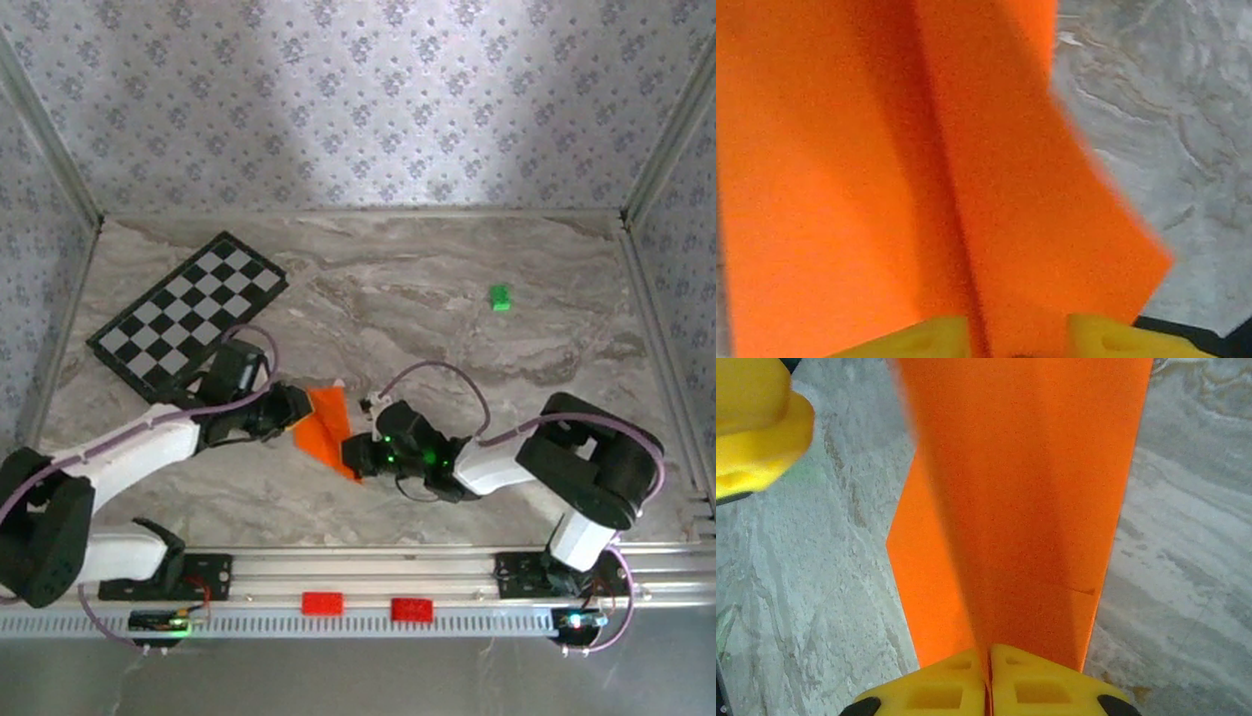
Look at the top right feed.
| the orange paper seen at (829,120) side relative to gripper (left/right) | left |
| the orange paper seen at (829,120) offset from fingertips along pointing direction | 47 mm |
